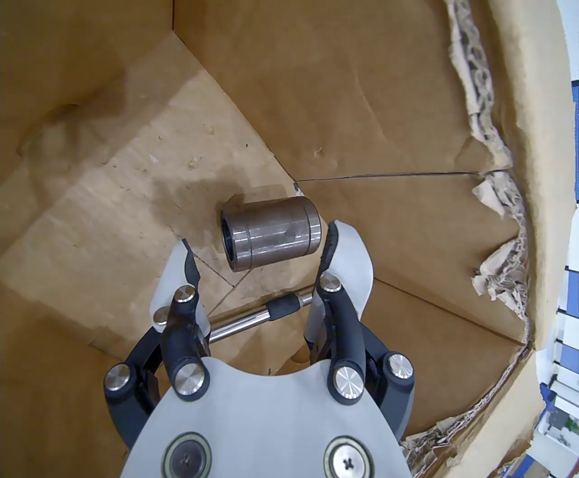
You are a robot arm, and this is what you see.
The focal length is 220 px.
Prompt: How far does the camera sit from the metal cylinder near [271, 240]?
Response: about 15.2 centimetres

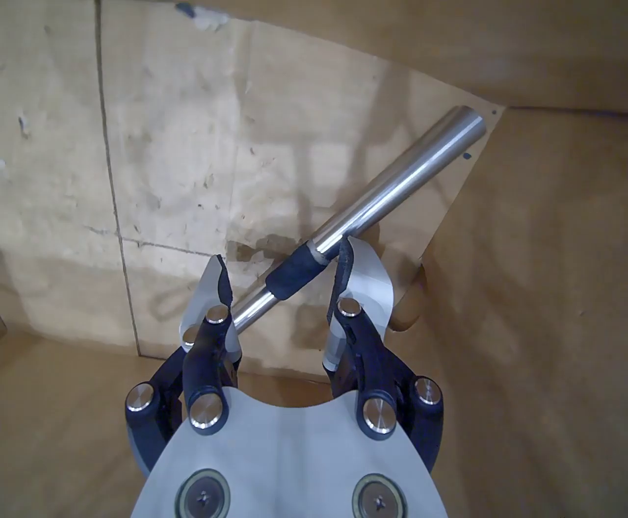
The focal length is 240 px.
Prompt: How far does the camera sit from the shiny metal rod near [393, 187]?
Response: about 13.3 centimetres

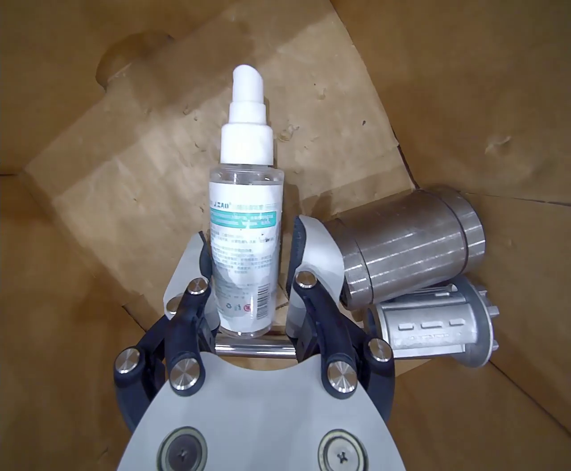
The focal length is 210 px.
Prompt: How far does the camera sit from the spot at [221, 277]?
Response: about 12.1 centimetres

